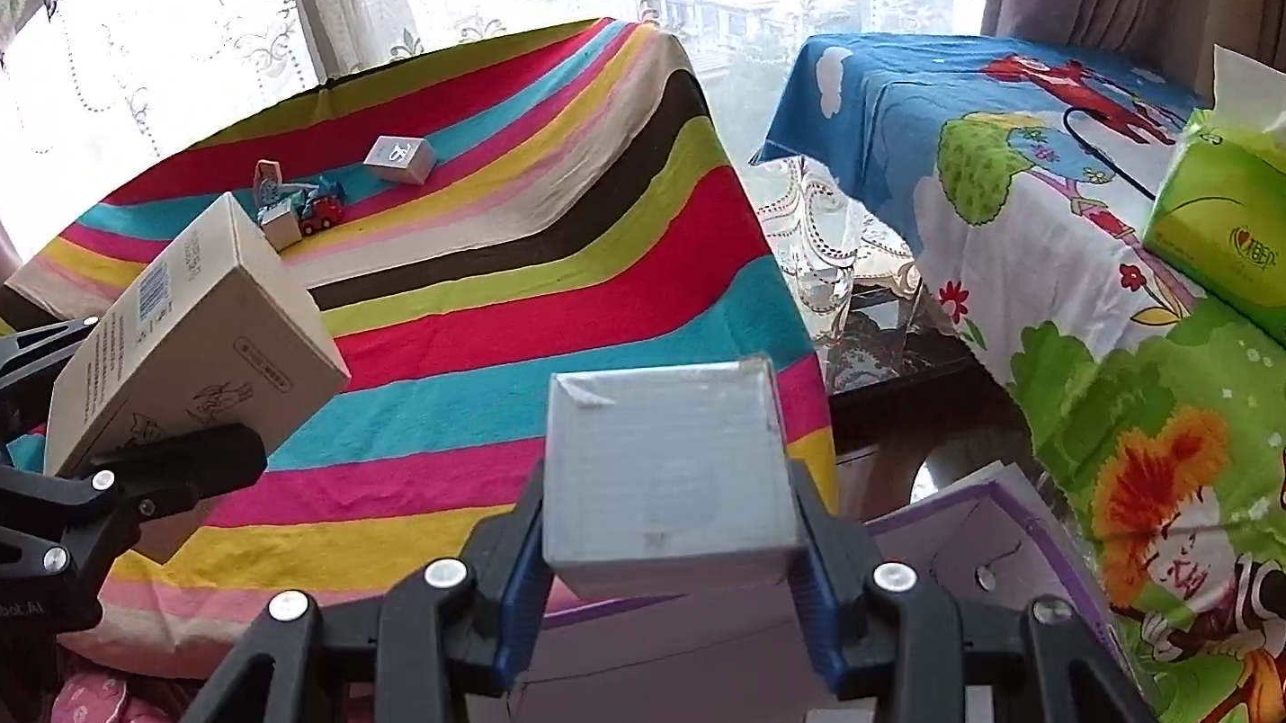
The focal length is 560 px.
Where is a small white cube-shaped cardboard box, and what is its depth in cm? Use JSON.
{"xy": [666, 469], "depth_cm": 9.0}
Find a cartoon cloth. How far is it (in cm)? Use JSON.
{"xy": [1071, 319], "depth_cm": 25.7}
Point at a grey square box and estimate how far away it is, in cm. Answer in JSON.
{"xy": [397, 156], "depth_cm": 53.6}
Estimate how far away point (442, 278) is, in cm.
42.6
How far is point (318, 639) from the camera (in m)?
0.059
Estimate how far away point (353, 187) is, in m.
0.574
